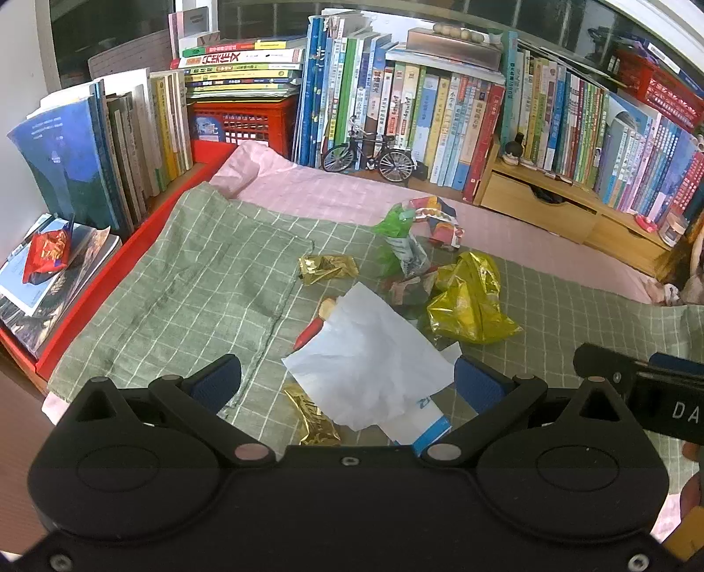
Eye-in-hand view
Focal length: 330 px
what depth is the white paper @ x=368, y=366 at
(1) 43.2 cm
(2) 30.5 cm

(2)

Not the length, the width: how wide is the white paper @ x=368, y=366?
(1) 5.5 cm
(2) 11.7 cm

(2)

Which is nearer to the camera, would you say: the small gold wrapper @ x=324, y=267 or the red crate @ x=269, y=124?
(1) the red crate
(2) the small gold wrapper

(2)

